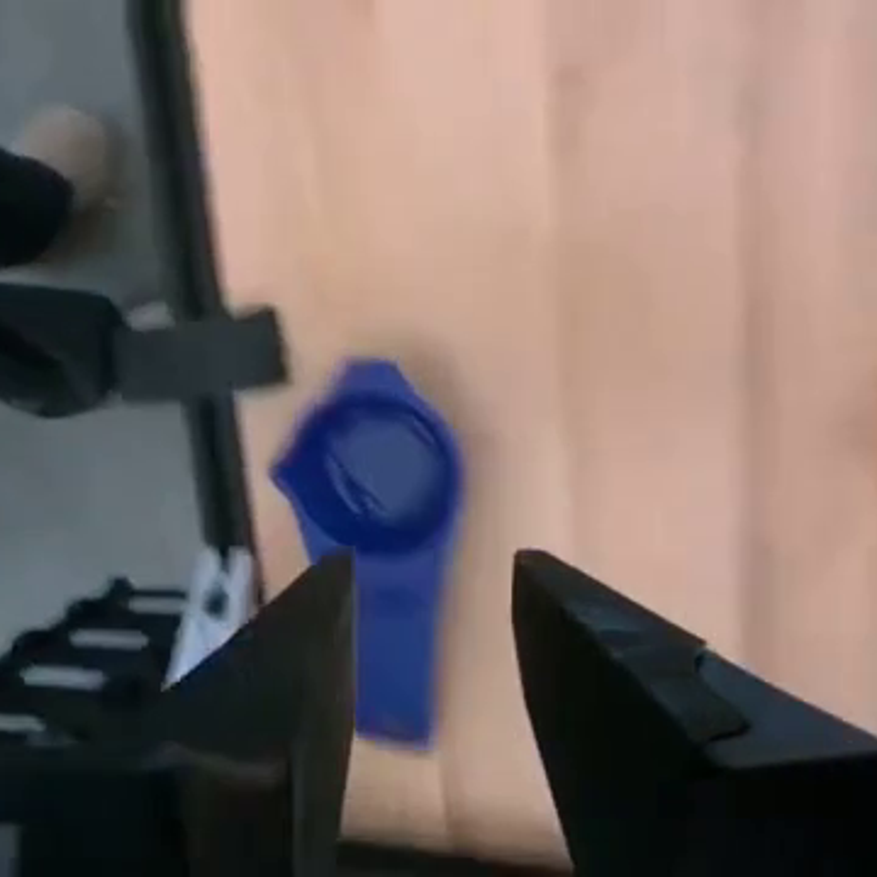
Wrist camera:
Find: distance between gripper tips and the dark blue cup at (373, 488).
Answer: Roughly 0.129 m.
